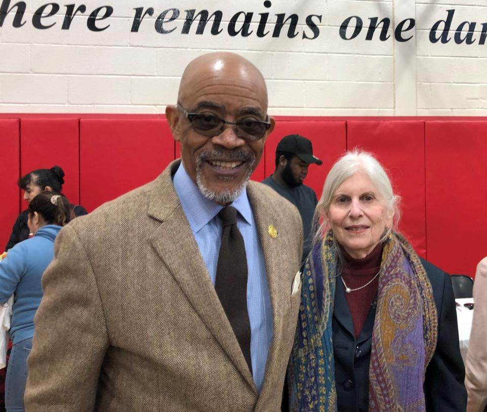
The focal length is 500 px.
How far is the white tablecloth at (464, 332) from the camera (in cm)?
265.4
